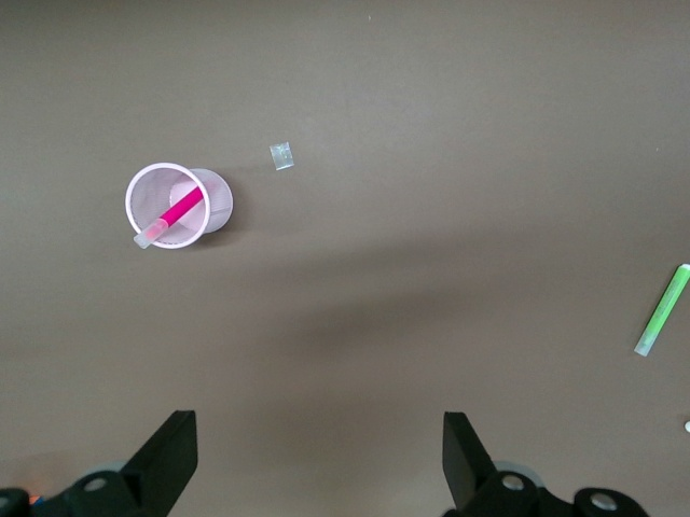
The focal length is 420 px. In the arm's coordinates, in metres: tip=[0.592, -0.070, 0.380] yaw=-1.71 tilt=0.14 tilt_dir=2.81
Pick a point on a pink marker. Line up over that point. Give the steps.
Pink marker: pixel (159, 226)
Going straight down, the gripper lands at: (347, 246)
Offset right in the image ≈ -0.199 m
Offset up in the image ≈ 0.041 m
Image right, in the arm's axes = (cos(yaw), sin(yaw)) = (cos(-1.71), sin(-1.71)) = (-0.139, -0.990)
Image up, in the arm's axes = (-sin(yaw), cos(yaw)) = (0.990, -0.139)
Move = offset right · image right + offset up · image up = -0.199 · (-0.139, -0.990) + 0.041 · (0.990, -0.139) = (0.068, 0.191) m
Goal = tip + move = (0.592, -0.070) + (0.068, 0.191) = (0.660, 0.121) m
Distance to move = √(0.068² + 0.191²) = 0.203 m
Already lined up (within 0.02 m)? 0.203 ≥ 0.02, so no
